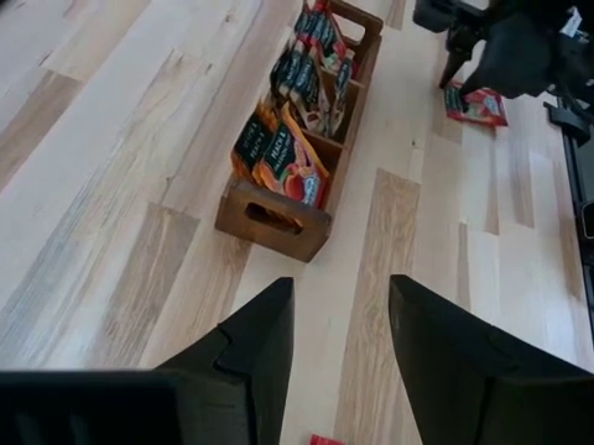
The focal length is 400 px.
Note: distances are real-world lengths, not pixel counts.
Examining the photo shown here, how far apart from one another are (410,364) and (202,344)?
0.047m

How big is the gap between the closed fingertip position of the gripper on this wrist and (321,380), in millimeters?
189

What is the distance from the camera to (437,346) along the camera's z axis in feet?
0.243

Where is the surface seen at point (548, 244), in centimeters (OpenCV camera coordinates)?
(25.5, 2.2, 39.6)

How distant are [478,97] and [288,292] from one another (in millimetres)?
462

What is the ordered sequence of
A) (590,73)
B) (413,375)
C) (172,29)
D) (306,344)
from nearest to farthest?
(413,375) < (306,344) < (590,73) < (172,29)

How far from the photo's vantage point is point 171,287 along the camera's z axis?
27.9cm

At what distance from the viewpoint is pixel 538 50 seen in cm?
33.4

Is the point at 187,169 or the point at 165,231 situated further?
the point at 187,169

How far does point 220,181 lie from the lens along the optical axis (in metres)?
0.329

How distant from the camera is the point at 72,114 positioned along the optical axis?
1.051ft

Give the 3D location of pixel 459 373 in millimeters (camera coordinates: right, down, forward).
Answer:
(27, 25, 66)

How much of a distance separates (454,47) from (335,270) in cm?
25.6

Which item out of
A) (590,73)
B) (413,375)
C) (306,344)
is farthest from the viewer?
(590,73)

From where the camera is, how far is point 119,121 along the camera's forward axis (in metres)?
0.329

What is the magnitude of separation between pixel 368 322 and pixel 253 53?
0.285 m

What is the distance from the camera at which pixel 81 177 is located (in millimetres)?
299

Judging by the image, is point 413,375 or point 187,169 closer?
point 413,375

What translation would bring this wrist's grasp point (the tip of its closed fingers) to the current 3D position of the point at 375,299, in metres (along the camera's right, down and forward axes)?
(0.049, 0.041, 0.207)

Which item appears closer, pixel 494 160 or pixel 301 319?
pixel 301 319

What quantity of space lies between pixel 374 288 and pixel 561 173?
0.984ft

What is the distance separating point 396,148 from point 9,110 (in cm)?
33.1

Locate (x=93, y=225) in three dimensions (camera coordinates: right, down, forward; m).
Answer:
(-0.143, 0.002, 0.284)

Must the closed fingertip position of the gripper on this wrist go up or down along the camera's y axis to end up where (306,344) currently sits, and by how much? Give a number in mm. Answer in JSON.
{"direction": "down", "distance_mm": 67}

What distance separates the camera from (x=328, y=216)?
269 mm

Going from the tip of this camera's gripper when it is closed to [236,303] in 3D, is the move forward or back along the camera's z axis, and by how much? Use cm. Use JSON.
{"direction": "forward", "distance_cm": 17.7}

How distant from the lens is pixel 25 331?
244mm
